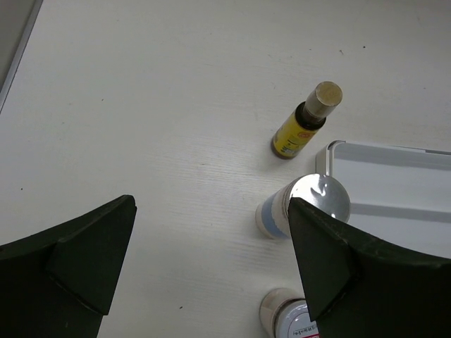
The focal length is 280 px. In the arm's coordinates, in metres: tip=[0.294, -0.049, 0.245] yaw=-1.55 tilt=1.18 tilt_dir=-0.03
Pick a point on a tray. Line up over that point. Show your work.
Tray: pixel (398, 186)
Going straight down, the gripper lands at: (198, 234)
Offset right in the image: about 0.290 m
Offset up in the image: about 0.069 m
Image right, in the arm's axes = (cos(yaw), sin(yaw)) = (cos(-1.55), sin(-1.55)) = (0.021, -1.000)
Image up, in the arm's axes = (-sin(yaw), cos(yaw)) = (1.000, 0.021)
Move = offset right * image right + offset up * image up = 0.290 * (0.021, -1.000) + 0.069 * (1.000, 0.021) = (0.075, -0.289) m
Target = tip + move = (0.294, -0.049) + (0.075, -0.289) = (0.369, -0.338) m
Distance to move = sqrt(0.075^2 + (-0.289)^2) = 0.299 m
Lined up already (within 0.02 m)? 0.299 >= 0.02, so no
